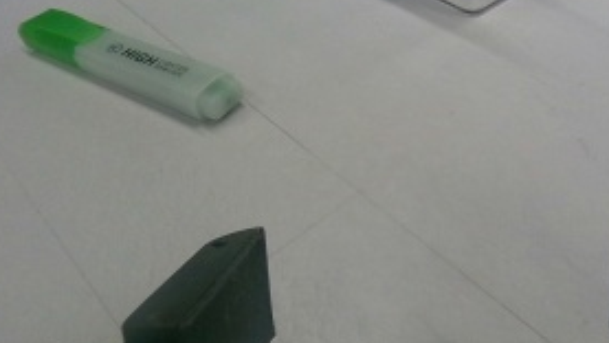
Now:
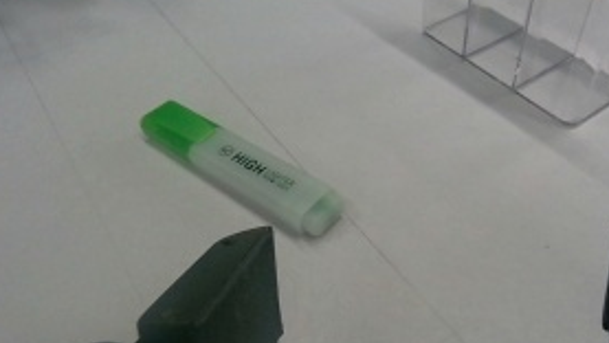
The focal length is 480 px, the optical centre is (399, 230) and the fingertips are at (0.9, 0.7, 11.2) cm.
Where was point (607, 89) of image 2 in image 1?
out of view
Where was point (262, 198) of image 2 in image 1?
[155, 88]
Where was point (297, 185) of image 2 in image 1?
[191, 71]
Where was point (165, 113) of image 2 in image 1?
[47, 19]
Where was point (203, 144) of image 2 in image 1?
[89, 44]
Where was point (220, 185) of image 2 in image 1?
[112, 87]
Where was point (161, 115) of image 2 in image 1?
[42, 21]
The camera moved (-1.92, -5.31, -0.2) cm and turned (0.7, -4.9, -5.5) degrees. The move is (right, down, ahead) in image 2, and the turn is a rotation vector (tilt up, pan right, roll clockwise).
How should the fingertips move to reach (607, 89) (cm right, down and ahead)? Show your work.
In image 1: out of view, so can't triangulate
Depth ≈ 26.2 cm
Right of the camera ≈ 11.5 cm
Down from the camera ≈ -7.8 cm
Offset = (right, down, depth) - fingertips = (11.5, -7.8, 26.2) - (0.9, 0.7, 11.2) = (10.6, -8.5, 15.0) cm
Between the fingers? no
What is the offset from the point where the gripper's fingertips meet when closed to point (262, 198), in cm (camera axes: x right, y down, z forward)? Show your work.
In image 1: (155, 88)
Lens distortion: small
Without the rotation = (155, 88) rotated by (-0.7, 4.9, 5.5) degrees = (219, 80)
Disparity in y = 80 - 198 = -118 px
Pixels from centre = 80 - 230 = -150 px
Depth = (focal length * move down - pixels from centre * move ahead) / disparity = (480 * (-5.31) - (-150) * (-0.2)) / (-118) = (-2548.8 - 30) / (-118) = -2578.8 / (-118) = 21.9 cm
Right of the camera = (x - centre x) * depth / focal length = (262 - 399) * 21.9 / 480 = -6.3 cm
Down from the camera = (y - centre y) * depth / focal length = (198 - 230) * 21.9 / 480 = -1.5 cm
Offset = (right, down, depth) - fingertips = (-6.3, -1.5, 21.9) - (0.9, 0.7, 11.2) = (-7.2, -2.2, 10.7) cm
Between the fingers? no
